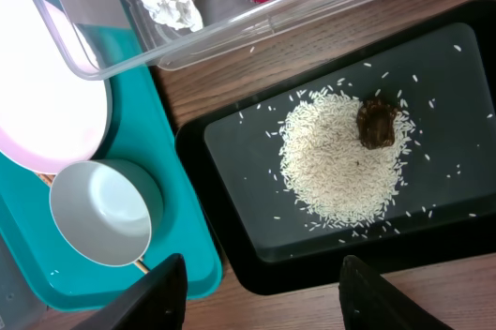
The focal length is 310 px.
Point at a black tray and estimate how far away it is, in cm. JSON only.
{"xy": [286, 258], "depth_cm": 32.9}
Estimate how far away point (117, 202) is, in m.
0.35
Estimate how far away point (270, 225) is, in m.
0.32
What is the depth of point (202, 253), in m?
0.36
